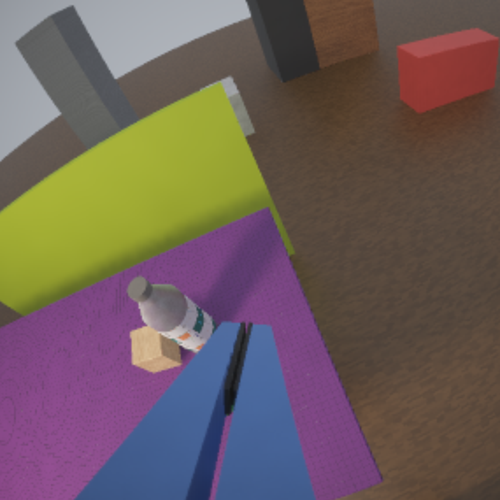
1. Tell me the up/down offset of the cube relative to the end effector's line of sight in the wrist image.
19.8 centimeters down
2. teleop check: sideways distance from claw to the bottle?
12.7 centimeters to the left
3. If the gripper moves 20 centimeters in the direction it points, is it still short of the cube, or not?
yep
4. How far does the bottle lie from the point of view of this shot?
about 37.1 centimeters
